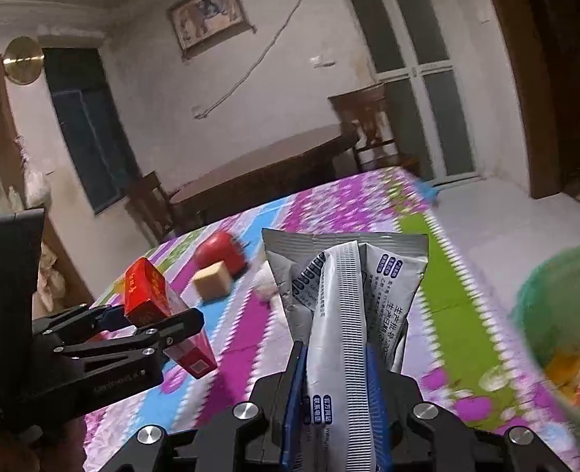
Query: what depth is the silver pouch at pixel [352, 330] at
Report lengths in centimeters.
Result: Roughly 10.8 centimeters from the viewpoint.
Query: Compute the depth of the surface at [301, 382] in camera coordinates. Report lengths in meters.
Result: 0.095 meters from the camera.
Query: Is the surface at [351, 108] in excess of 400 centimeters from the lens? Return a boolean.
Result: False
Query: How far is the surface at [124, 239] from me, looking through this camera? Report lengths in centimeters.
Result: 204.0 centimeters, roughly.
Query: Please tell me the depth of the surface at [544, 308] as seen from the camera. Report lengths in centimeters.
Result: Roughly 24.2 centimeters from the viewpoint.
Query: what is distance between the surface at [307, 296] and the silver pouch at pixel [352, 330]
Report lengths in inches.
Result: Somewhere around 1.1 inches.
